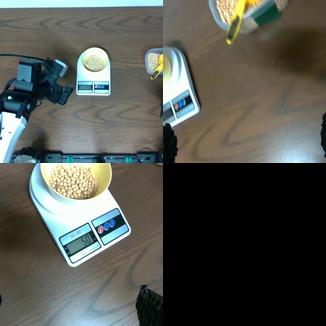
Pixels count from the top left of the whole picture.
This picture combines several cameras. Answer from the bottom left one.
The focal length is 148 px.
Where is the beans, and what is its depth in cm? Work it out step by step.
Location: (73, 180)
Endpoints: (51, 174), (97, 187)
Apparent size = √((97 - 51)² + (187 - 174)²) = 48 px
Real size ≈ 9.0 cm
Distance = focal length · real size / apparent size = 148 · 9.0 / 48 = 27.8 cm
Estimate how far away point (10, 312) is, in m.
0.254
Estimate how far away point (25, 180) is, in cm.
31.1
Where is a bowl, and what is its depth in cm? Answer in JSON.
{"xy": [106, 181], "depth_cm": 25.5}
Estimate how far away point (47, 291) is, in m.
0.270
